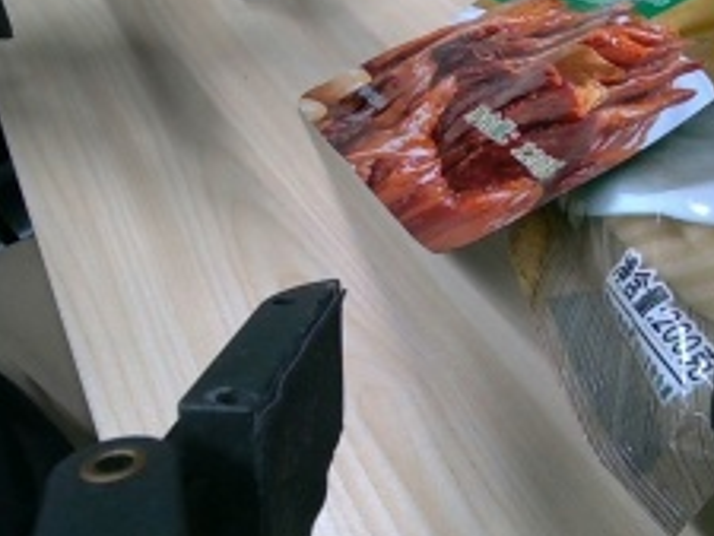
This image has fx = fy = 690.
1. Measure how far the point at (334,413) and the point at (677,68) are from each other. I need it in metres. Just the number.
0.129
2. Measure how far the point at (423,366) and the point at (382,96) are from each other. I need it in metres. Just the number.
0.105
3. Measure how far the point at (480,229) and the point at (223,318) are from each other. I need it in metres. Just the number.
0.105
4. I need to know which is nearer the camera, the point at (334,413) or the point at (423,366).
point at (334,413)
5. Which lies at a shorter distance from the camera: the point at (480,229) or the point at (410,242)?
point at (480,229)
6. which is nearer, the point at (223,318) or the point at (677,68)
point at (677,68)
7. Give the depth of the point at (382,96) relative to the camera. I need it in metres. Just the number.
0.249
